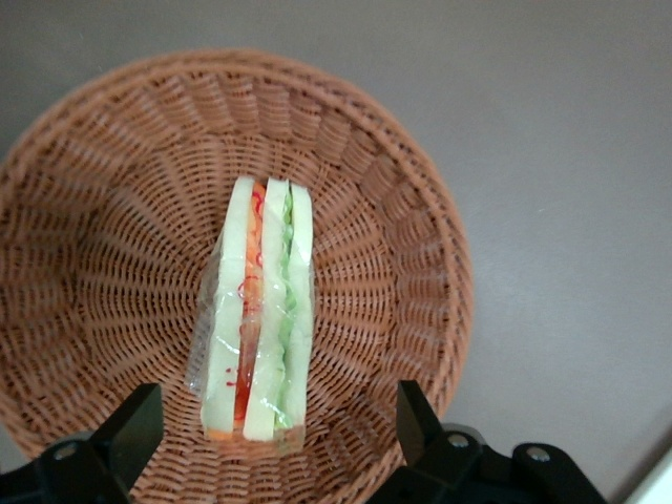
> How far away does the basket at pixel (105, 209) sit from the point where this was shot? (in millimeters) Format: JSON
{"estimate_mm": 272}
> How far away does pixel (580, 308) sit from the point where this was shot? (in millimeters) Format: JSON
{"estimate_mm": 314}
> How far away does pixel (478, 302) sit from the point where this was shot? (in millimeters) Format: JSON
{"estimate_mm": 307}
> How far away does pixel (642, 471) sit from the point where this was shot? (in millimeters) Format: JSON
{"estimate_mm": 329}
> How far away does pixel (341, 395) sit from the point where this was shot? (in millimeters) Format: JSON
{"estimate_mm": 290}
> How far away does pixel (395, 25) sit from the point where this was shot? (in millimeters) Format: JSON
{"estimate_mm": 288}
